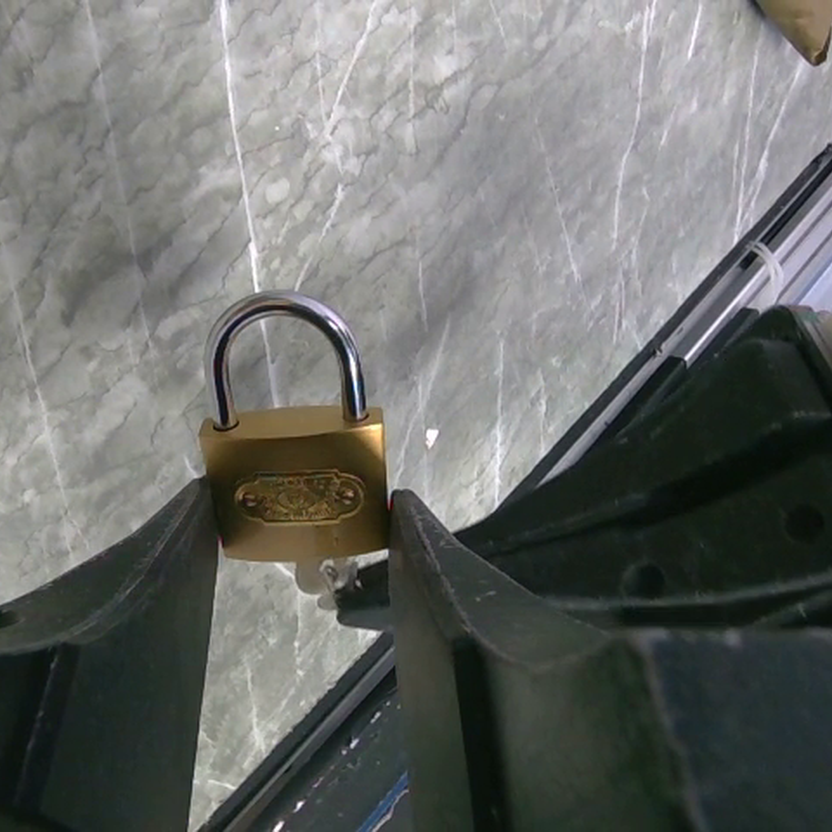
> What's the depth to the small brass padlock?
Somewhere near 13.4 cm.
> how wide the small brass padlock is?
I'd say 3.6 cm.
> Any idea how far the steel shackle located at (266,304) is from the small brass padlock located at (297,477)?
Looks like 3.4 cm.
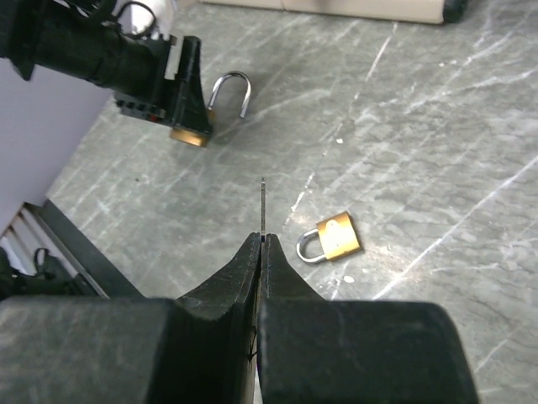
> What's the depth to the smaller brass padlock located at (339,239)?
Somewhere near 28.8 cm.
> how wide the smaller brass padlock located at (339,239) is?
I'd say 3.7 cm.
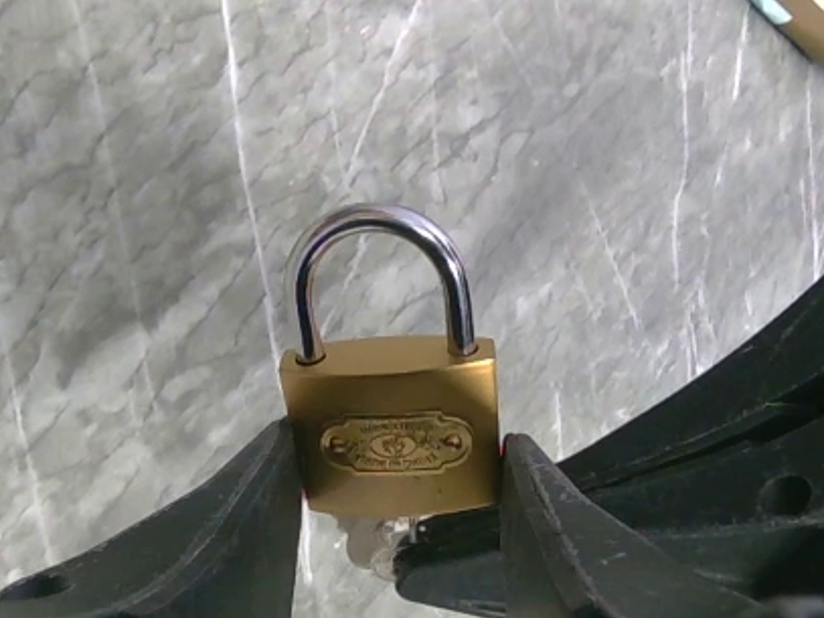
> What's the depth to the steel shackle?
Somewhere near 12.3 cm.
